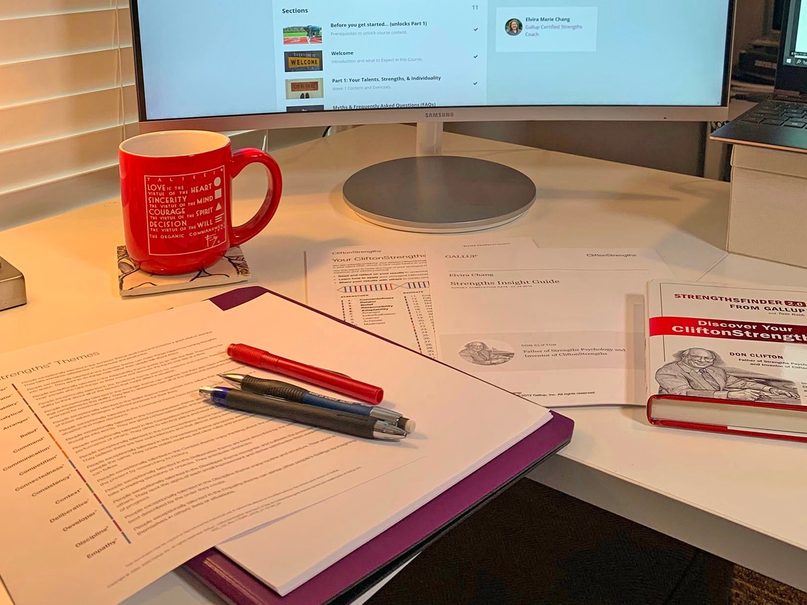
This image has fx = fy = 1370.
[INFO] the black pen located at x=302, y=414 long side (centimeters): 14.2
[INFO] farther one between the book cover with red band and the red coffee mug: red coffee mug
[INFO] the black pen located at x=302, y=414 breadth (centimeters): 1.2
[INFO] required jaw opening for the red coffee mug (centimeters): 11.6
